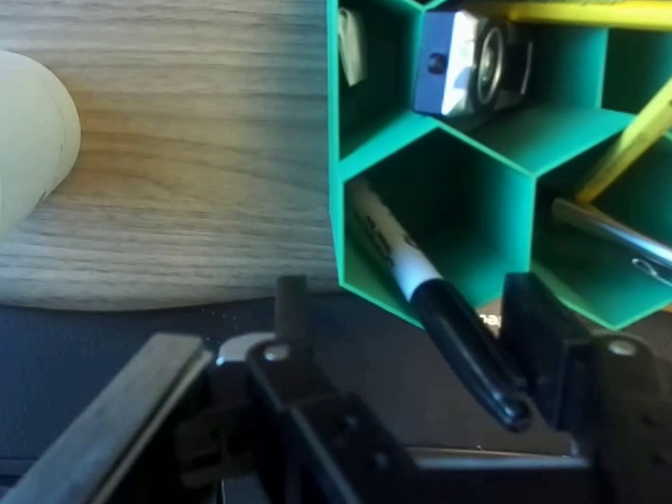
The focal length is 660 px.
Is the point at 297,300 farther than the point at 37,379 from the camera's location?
No

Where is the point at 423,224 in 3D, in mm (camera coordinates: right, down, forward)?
(33, -10, 253)

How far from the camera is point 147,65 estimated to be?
0.255 m

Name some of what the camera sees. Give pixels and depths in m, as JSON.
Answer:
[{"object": "black marker", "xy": [444, 316], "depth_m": 0.170}]

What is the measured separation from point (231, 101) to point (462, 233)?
0.103 metres

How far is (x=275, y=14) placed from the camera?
0.251 meters

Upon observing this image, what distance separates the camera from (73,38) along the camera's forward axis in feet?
0.824

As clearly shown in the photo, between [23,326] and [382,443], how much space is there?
220 millimetres

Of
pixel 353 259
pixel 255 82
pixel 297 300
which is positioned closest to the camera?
pixel 297 300

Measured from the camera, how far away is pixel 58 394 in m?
0.265

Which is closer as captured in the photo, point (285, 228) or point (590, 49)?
point (590, 49)

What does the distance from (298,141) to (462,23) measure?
102mm

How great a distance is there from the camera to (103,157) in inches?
10.39

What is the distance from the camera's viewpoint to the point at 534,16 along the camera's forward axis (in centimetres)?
20.7

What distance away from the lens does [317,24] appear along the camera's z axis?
253 mm

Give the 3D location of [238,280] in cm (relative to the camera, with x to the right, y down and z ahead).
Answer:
(-4.1, 1.2, 28.0)

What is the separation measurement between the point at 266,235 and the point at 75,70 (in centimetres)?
10.0

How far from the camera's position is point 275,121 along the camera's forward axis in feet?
0.861
